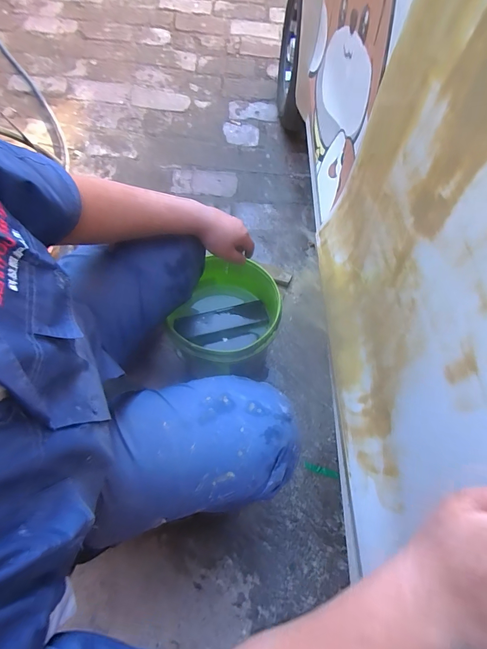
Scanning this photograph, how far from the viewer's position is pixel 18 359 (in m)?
0.260

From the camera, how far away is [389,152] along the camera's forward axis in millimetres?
434

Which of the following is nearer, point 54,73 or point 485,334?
point 485,334

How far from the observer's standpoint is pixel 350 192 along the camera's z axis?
1.920 ft

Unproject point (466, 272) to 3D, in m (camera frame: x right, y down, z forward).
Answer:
(0.182, -0.042, 0.293)

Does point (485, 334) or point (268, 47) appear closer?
point (485, 334)

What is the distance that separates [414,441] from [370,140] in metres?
0.387

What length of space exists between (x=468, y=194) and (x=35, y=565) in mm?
429

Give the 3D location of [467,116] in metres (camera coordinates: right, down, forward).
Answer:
(0.183, -0.170, 0.294)

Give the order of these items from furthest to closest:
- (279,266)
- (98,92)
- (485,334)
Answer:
(98,92) → (279,266) → (485,334)

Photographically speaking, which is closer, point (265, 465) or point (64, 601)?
point (64, 601)

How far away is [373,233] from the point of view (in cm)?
50.3

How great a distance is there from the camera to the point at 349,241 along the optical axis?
59.0 centimetres

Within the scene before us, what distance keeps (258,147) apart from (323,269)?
865 mm

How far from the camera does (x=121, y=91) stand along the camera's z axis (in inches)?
53.79

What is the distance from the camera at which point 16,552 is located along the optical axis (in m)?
0.235

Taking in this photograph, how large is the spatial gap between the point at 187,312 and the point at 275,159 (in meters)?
0.763

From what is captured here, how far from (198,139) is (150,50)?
488mm

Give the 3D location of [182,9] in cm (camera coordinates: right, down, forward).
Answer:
(-26.3, -134.5, 153.7)

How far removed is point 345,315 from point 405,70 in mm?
337

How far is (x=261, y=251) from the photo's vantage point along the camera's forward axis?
3.861 ft

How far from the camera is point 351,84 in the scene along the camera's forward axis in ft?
2.062

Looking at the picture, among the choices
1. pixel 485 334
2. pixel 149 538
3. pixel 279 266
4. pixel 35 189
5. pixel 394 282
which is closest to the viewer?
pixel 485 334
